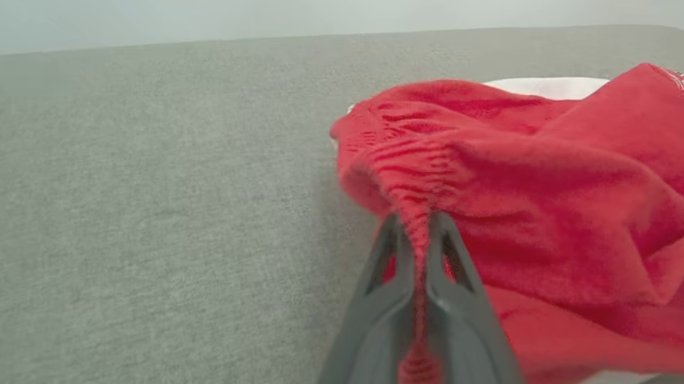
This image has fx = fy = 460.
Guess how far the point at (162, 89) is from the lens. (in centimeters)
31.3 centimetres
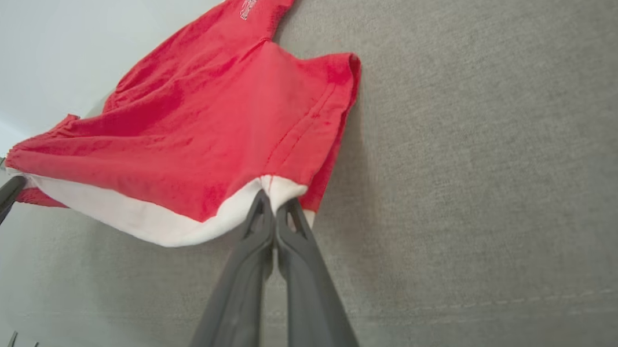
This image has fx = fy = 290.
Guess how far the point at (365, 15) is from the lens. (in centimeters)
22.0 centimetres
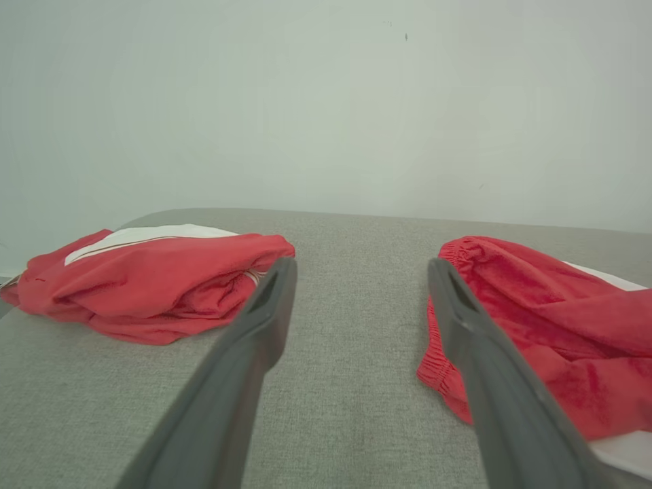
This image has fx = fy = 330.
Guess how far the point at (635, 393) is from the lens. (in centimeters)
18.6 centimetres
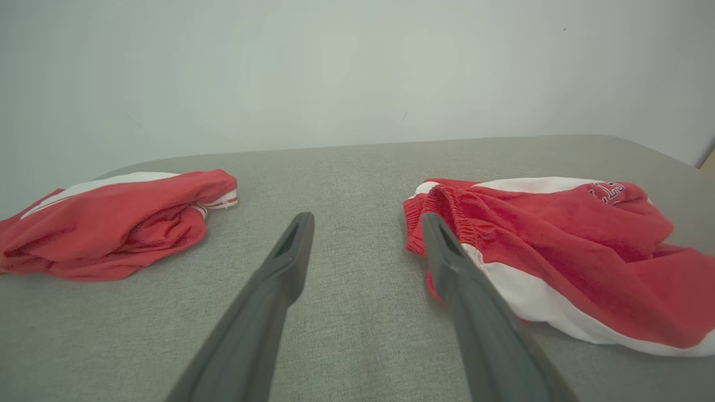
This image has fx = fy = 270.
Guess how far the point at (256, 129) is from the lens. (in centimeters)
60.6 centimetres
